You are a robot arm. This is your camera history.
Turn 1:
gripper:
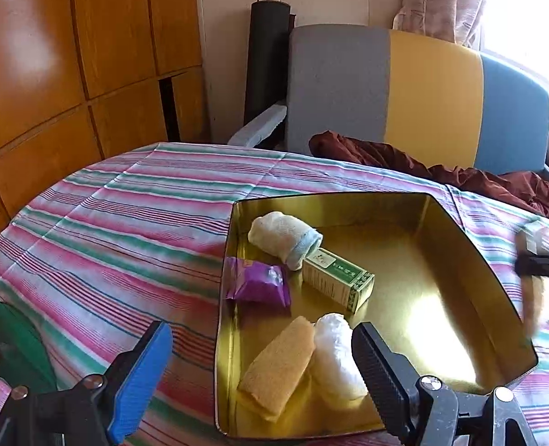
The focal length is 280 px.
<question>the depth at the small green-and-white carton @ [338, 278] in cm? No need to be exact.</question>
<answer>26 centimetres</answer>
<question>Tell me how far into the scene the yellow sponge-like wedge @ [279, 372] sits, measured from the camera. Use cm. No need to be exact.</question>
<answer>16 centimetres</answer>
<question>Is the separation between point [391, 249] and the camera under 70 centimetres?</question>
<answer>yes</answer>
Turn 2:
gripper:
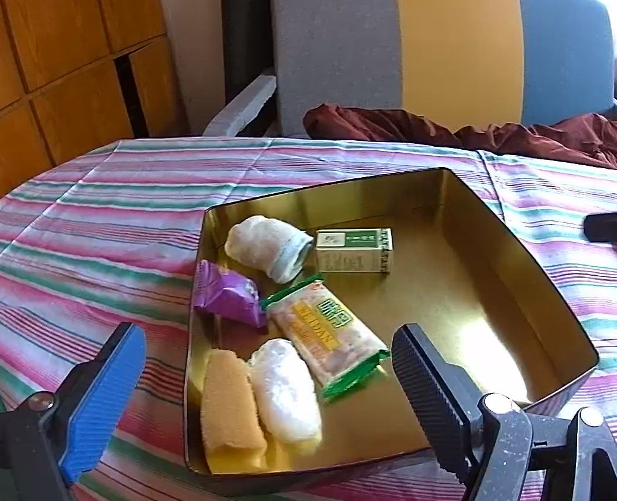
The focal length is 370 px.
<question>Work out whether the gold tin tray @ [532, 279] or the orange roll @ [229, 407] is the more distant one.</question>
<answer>the gold tin tray</answer>
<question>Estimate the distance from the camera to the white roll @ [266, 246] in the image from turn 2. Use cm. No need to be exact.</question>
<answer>33 centimetres</answer>
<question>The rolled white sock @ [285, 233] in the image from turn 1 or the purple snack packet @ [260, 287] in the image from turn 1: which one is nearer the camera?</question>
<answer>the purple snack packet</answer>
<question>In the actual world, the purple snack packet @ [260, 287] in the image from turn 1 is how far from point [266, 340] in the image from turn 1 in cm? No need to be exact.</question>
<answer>5 centimetres</answer>
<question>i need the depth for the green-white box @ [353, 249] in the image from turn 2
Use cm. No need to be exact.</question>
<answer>33 centimetres</answer>
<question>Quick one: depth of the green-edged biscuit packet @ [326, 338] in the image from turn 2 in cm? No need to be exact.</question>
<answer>26 centimetres</answer>
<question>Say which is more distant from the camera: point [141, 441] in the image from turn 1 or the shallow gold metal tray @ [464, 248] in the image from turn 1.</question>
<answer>the shallow gold metal tray @ [464, 248] in the image from turn 1</answer>
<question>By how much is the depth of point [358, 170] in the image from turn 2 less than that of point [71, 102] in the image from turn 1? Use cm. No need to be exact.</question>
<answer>10 centimetres</answer>
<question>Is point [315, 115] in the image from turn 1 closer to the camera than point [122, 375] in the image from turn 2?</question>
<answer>no</answer>
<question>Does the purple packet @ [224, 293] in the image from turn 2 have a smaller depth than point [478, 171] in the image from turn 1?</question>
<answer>yes</answer>
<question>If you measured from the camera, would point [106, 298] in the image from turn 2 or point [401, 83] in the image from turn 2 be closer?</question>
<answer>point [106, 298] in the image from turn 2</answer>
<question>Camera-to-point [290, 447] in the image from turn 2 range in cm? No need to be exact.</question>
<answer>22 centimetres</answer>
